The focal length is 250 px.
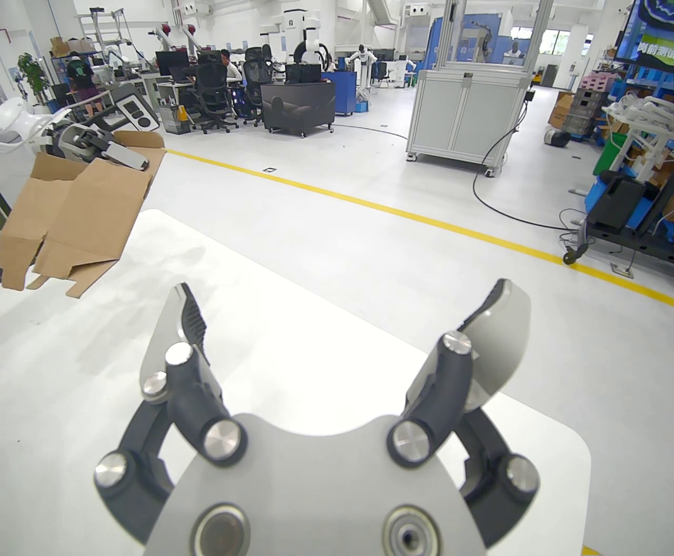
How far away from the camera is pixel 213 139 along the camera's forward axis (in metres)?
2.637

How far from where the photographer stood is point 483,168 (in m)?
2.821

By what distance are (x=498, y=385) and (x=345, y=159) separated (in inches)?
116.67

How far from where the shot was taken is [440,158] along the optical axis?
9.843 ft

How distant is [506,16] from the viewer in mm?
3128

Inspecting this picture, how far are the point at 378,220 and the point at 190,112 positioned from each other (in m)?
2.213

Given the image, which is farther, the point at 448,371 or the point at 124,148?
the point at 124,148

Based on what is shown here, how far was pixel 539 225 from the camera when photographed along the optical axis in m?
1.861

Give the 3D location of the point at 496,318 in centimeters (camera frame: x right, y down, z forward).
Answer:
(5.3, 1.9, 8.0)

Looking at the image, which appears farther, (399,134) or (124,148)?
(399,134)

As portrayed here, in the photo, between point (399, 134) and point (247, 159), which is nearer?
point (247, 159)

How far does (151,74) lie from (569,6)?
7423mm

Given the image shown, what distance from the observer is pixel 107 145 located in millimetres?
311

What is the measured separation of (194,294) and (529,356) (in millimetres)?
1263

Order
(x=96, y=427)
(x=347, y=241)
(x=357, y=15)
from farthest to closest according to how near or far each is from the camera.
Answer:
(x=357, y=15) → (x=347, y=241) → (x=96, y=427)

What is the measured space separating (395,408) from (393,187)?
2233 millimetres

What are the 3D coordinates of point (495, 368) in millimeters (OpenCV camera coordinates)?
(51, 34, 77)

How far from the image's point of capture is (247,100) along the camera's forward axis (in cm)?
285.6

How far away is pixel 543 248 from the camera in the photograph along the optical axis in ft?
5.310

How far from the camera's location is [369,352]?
0.374 m

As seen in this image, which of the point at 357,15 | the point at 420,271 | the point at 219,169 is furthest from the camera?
the point at 357,15

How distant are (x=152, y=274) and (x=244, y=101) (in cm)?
313.8

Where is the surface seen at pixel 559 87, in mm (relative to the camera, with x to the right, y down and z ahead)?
(4968, -3806, 5115)
